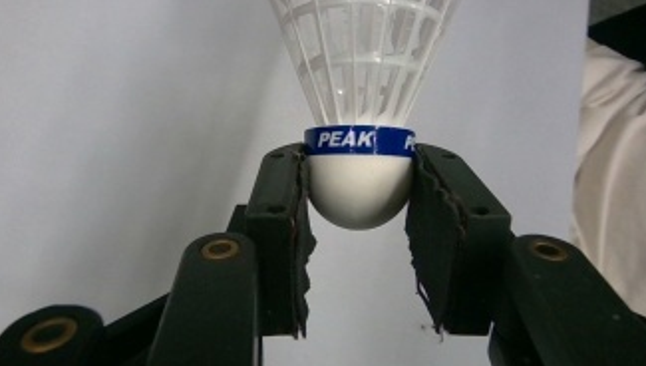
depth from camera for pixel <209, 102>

About 248 mm

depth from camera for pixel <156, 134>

About 240 mm

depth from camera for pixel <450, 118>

About 270 mm

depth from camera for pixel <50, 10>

About 245 mm

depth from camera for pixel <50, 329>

About 58 mm

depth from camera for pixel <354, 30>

About 81 mm

